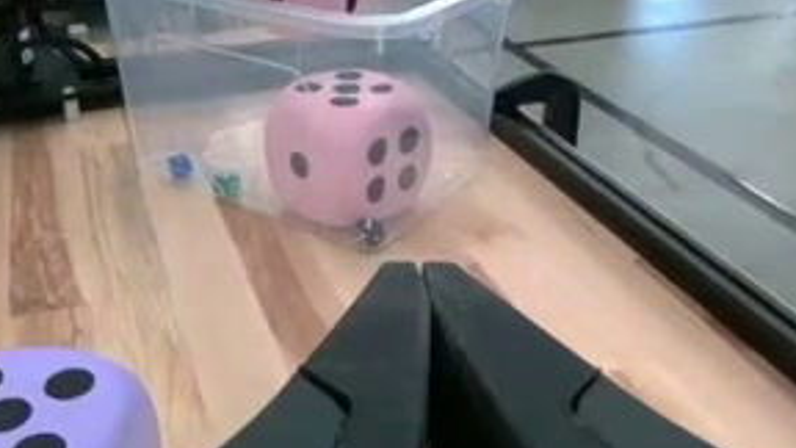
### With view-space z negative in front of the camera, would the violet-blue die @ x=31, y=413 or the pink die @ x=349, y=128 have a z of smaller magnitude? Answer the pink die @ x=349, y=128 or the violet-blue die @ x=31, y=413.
the violet-blue die

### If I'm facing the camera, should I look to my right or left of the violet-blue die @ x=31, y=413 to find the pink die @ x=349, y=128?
left

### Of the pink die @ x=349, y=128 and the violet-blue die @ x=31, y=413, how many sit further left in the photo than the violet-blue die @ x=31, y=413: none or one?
none

